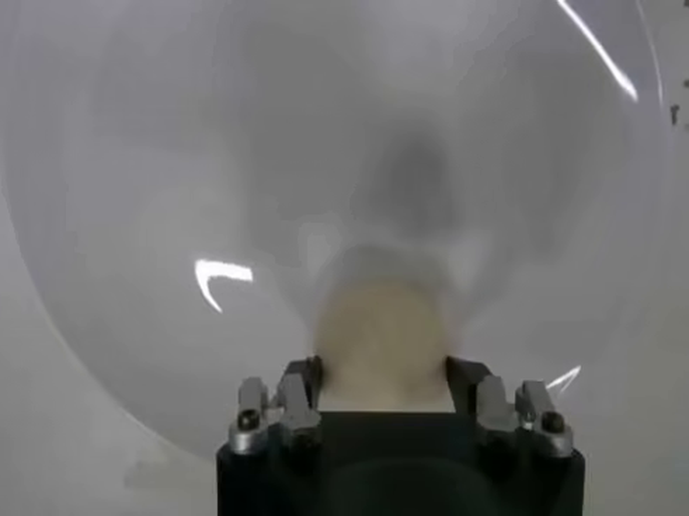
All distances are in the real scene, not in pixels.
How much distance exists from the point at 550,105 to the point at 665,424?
0.683ft

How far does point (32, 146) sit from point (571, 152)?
266 mm

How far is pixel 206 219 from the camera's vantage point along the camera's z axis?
23.6 cm

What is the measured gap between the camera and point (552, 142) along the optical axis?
242 mm

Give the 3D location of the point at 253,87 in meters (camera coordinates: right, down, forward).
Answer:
(-0.045, -0.084, 0.227)

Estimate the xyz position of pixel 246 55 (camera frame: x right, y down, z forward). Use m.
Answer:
(-0.047, -0.098, 0.224)

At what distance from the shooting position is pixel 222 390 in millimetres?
251

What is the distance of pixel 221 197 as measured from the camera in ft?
0.771

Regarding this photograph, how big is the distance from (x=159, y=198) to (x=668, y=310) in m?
0.292

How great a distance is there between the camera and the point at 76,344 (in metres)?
0.236

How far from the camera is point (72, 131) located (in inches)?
8.55

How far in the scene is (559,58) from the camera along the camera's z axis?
0.768ft

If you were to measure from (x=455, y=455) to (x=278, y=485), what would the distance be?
0.056 meters

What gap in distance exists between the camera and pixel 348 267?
0.246 m

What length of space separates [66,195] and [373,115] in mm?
154

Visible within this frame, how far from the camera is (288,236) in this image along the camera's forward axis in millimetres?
242

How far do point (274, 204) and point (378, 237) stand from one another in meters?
0.057

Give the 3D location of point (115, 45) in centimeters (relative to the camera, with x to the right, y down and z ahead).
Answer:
(-10.4, -9.7, 21.2)
